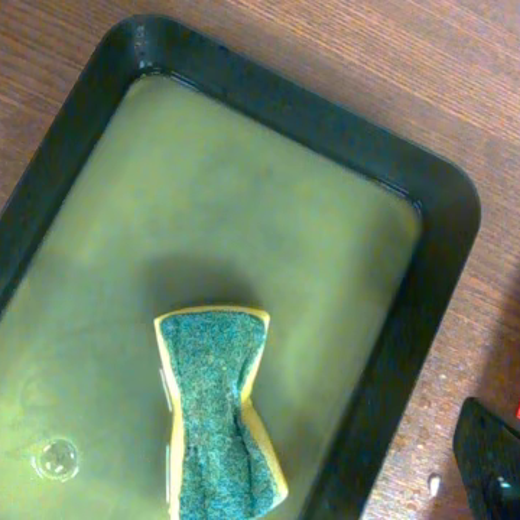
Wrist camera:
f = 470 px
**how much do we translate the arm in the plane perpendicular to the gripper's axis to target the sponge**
Right: 0.001 meters; down: 0.099 meters.

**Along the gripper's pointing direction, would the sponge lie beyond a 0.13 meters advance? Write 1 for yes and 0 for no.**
0

